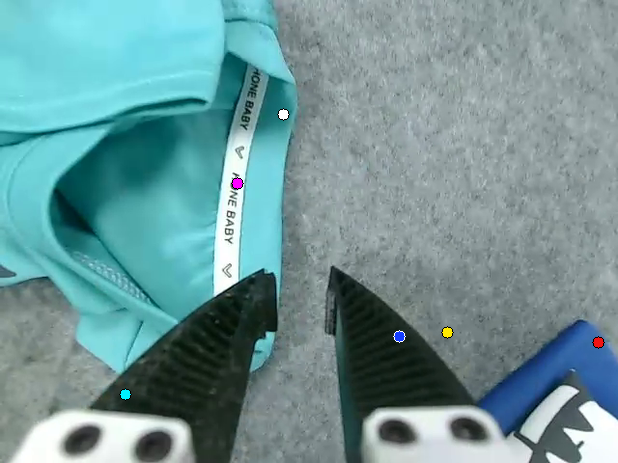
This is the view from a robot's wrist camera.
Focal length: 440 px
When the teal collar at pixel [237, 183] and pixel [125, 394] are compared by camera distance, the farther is the teal collar at pixel [237, 183].
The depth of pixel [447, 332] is 0.219 m.
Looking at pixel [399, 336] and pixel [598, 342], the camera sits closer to pixel [399, 336].
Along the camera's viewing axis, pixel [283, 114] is 0.197 m out.
